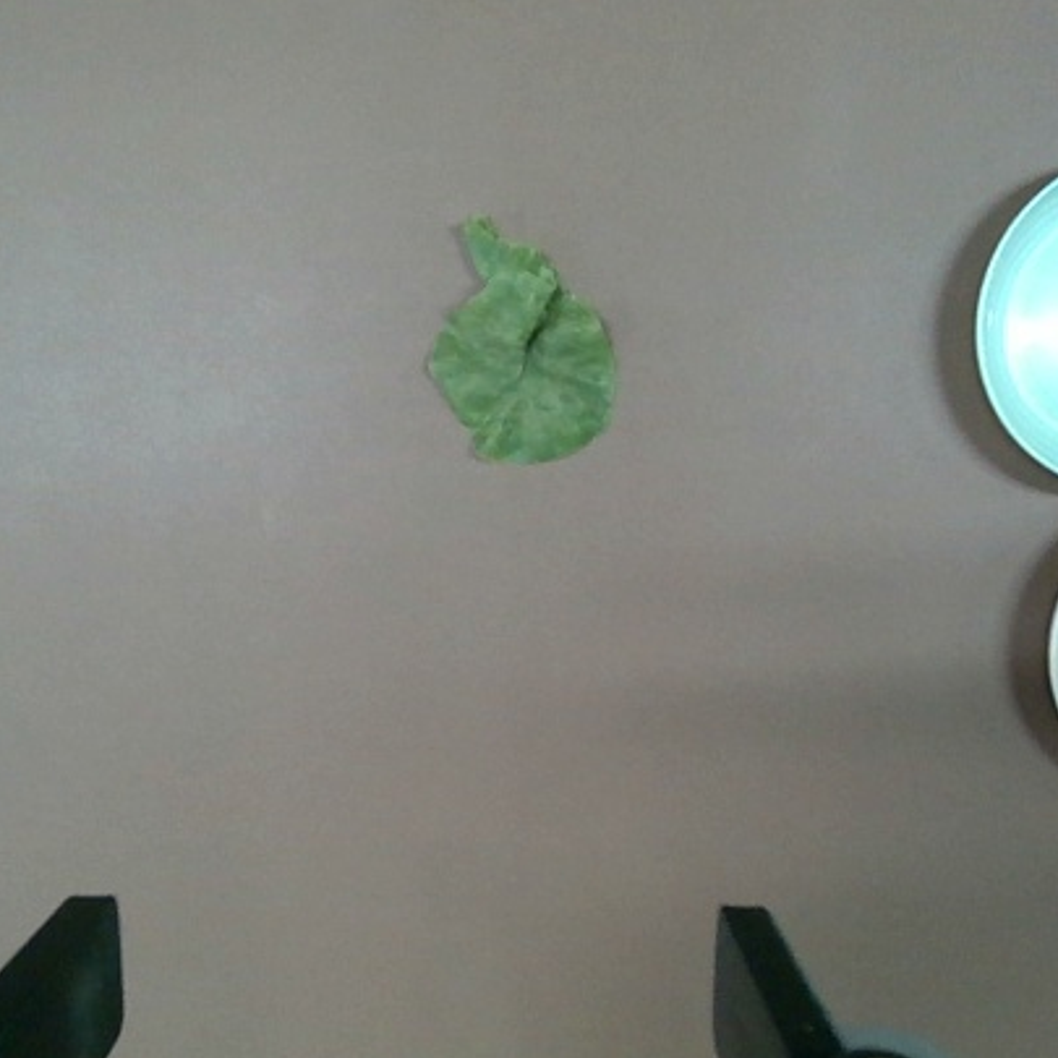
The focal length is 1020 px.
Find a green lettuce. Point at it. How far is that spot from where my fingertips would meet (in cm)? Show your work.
Where the fingertips would meet: pixel (420, 955), depth ≈ 16.4 cm
Green lettuce: pixel (523, 359), depth ≈ 60.4 cm
Ahead = object depth - fingertip depth = 60.4 - 16.4 = 44.0 cm
Right of the fingertips ≈ 3.4 cm
Down from the fingertips ≈ -19.0 cm
Distance = √(ahead² + right² + down²) = √(44.0² + 3.4² + (-19.0)²) = 48.0 cm
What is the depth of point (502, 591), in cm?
63.1
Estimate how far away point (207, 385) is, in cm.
61.7
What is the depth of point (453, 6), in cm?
59.2
